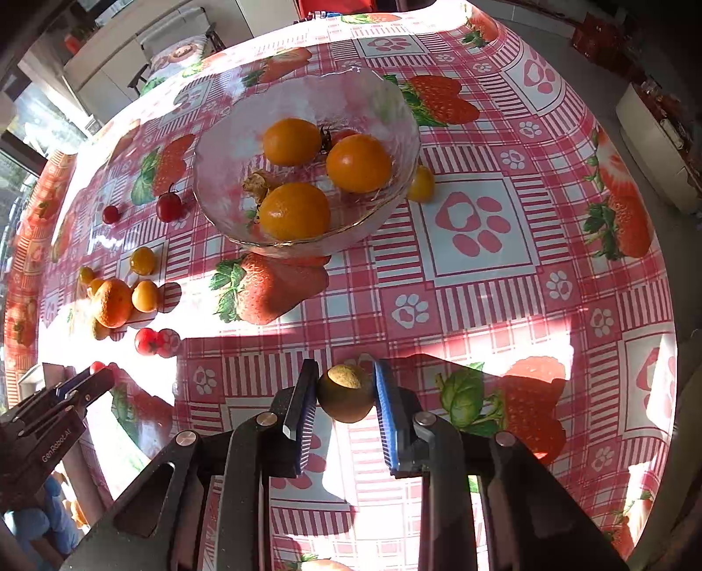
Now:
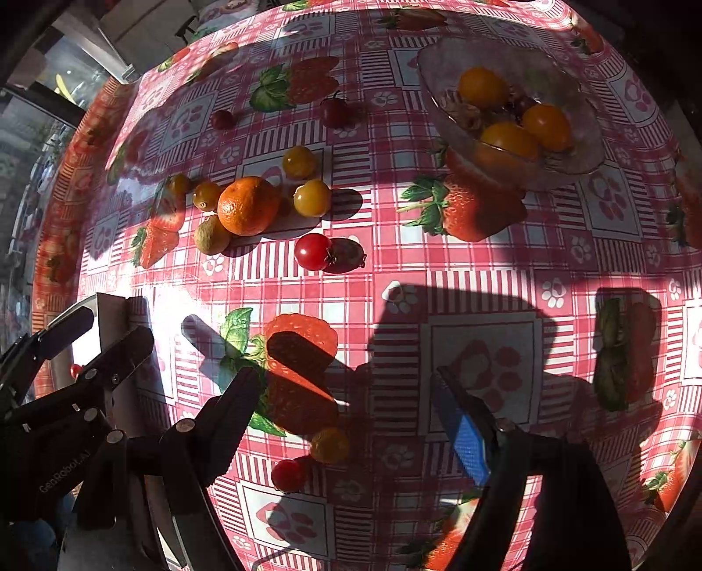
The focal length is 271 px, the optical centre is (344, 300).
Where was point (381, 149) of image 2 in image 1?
[199, 238]
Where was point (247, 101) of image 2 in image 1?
[130, 192]
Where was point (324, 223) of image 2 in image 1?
[158, 315]
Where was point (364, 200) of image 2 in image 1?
[183, 292]
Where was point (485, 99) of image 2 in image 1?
[284, 157]
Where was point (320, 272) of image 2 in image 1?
[157, 358]
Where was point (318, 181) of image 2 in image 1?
[147, 281]
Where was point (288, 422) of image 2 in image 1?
hidden
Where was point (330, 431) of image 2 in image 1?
hidden
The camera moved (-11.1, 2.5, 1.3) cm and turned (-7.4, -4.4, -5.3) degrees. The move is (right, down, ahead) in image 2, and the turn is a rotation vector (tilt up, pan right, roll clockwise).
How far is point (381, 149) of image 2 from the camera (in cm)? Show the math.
In image 1: (199, 238)
Lens distortion: too large to triangulate
Estimated depth: about 15.9 cm
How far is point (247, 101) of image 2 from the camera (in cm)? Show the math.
In image 1: (130, 192)
Lens distortion: too large to triangulate
Estimated depth: about 19.2 cm
